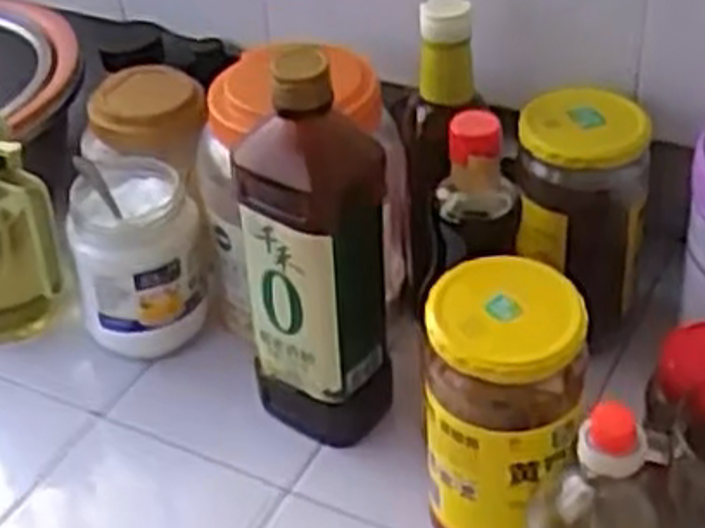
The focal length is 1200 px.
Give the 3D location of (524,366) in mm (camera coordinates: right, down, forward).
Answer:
(86, 51, 610)

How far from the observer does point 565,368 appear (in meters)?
0.625

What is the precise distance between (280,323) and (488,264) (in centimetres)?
15.5

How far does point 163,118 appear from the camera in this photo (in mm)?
864

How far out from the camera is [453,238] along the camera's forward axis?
2.231ft

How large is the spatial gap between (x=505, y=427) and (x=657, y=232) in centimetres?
32.5

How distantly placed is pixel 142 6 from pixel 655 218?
0.474 metres

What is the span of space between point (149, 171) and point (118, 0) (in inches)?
11.13

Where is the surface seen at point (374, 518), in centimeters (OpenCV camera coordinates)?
(1.3, 15.7, 75.0)

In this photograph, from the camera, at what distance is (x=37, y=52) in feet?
3.278

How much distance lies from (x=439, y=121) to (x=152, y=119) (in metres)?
0.221

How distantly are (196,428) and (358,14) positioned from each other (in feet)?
1.160

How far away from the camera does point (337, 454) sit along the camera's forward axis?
31.01 inches

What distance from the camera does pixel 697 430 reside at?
2.152 feet

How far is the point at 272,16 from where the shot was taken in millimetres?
973

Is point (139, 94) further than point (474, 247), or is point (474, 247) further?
point (139, 94)

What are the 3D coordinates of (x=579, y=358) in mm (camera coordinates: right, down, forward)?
(117, 48, 625)

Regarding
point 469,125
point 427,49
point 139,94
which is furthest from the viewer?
point 139,94

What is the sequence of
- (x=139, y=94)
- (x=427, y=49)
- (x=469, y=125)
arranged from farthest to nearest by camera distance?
(x=139, y=94), (x=427, y=49), (x=469, y=125)

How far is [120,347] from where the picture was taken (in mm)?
854

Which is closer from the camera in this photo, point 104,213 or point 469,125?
point 469,125

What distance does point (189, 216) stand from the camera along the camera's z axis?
2.715 ft
